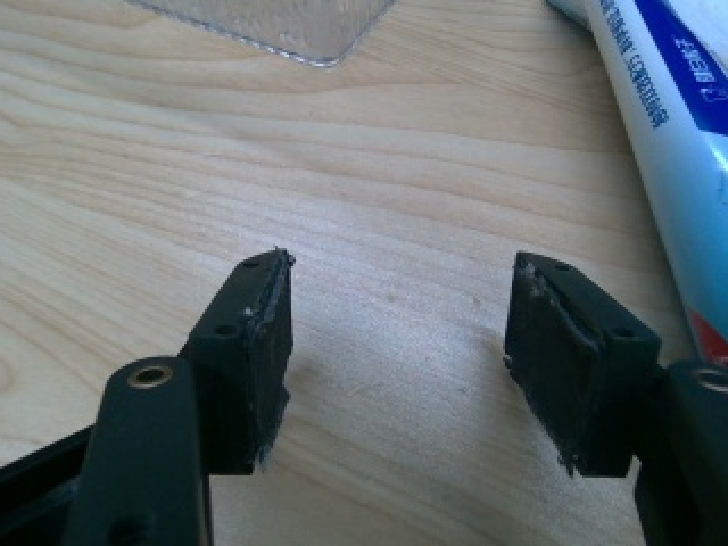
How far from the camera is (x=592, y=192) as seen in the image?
13.4 centimetres

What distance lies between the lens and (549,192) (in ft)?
0.440

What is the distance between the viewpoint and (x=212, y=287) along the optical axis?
4.86 inches

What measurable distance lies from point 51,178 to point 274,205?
0.068 meters

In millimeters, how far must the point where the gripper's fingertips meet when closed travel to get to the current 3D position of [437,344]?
13

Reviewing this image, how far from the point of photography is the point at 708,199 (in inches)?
3.70

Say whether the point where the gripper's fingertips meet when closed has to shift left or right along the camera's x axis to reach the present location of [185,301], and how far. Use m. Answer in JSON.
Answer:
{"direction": "left", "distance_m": 0.052}

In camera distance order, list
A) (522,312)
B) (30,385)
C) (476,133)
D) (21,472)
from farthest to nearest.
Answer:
(476,133) > (30,385) > (522,312) > (21,472)

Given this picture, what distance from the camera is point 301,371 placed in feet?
0.367

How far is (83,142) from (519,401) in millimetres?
144

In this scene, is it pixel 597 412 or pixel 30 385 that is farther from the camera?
pixel 30 385

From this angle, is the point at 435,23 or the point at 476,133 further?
the point at 435,23

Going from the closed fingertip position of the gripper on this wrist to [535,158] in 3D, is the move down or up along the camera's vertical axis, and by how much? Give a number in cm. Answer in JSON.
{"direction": "up", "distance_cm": 3.9}

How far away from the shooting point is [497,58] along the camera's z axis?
16.2 cm

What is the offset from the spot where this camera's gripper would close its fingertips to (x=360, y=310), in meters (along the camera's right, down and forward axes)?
(-0.009, 0.003, 0.006)

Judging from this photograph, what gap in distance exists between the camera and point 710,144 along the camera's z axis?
0.096m

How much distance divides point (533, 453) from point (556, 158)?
0.269 ft

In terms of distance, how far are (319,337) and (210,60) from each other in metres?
0.110

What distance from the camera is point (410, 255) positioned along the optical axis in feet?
0.413

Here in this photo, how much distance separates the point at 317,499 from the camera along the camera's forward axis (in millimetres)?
99

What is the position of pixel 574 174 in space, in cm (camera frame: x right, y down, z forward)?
(5.8, -2.7, 13.7)

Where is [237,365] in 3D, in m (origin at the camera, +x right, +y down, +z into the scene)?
(-0.018, 0.013, 0.069)

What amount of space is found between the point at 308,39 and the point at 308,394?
0.364ft

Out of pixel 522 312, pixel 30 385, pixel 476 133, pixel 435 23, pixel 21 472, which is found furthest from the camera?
pixel 435 23

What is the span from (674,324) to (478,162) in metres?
0.064

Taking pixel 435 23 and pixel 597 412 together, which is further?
pixel 435 23

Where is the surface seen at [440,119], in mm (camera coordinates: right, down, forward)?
(23, -46, 149)
